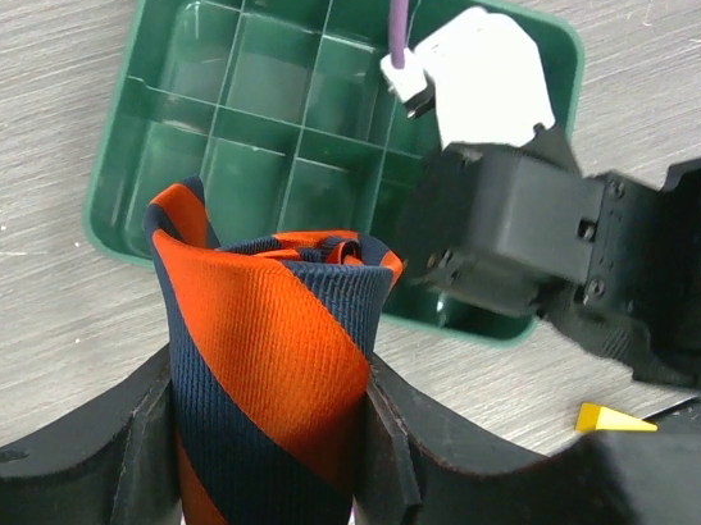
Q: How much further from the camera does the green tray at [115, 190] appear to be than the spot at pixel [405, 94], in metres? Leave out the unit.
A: 0.098
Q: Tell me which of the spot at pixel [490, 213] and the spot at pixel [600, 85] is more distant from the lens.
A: spot at pixel [600, 85]
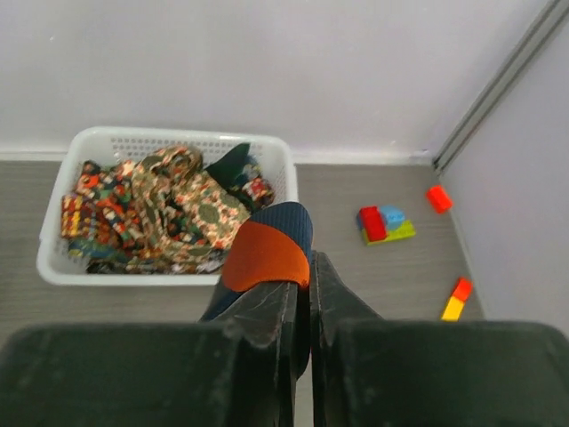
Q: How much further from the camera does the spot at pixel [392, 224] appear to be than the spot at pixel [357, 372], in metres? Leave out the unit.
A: 0.652
